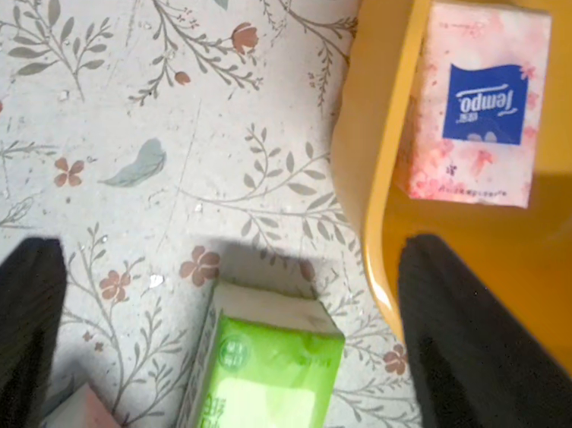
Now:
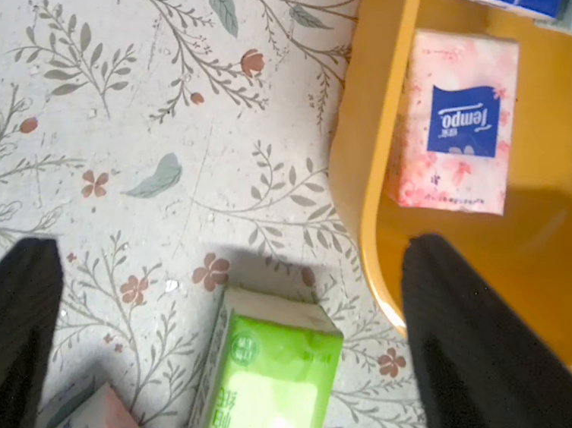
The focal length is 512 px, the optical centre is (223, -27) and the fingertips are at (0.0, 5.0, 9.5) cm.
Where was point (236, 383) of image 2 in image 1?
[225, 391]
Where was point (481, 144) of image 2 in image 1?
[504, 130]
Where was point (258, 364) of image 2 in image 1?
[249, 370]
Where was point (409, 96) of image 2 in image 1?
[424, 76]
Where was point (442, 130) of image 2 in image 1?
[460, 115]
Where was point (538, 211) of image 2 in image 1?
[565, 200]
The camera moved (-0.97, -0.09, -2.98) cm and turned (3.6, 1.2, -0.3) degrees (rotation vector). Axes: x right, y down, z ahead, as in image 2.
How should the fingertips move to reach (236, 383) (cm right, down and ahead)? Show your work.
Same point in image 1: (225, 391)
Lens distortion: small
With the camera's turn undone = (225, 391) rotated by (-3.6, -1.2, 0.3) degrees = (212, 448)
Shift in y = 448 - 383 = 65 px
Pixels from centre = 448 - (-27) = 475 px
Depth = (focal length * move down - pixels from centre * move ahead) / shift = (512 * (-0.09) - 475 * (-2.98)) / 65 = (-46.08 - (-1415.5)) / 65 = 1369.42 / 65 = 21.1 cm
Right of the camera: about 0.6 cm
Down from the camera: about 15.9 cm
Offset = (right, down, depth) - fingertips = (0.6, 15.9, 21.1) - (0.0, 5.0, 9.5) = (0.6, 10.9, 11.6) cm
Between the fingers? no
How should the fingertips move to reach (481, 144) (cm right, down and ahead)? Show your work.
Same point in image 1: (504, 130)
Lens distortion: small, but non-square pixels can throw off triangulation
Estimated depth: about 22.6 cm
Right of the camera: about 11.4 cm
Down from the camera: about 7.1 cm
Offset = (right, down, depth) - fingertips = (11.4, 7.1, 22.6) - (0.0, 5.0, 9.5) = (11.4, 2.1, 13.1) cm
Between the fingers? no
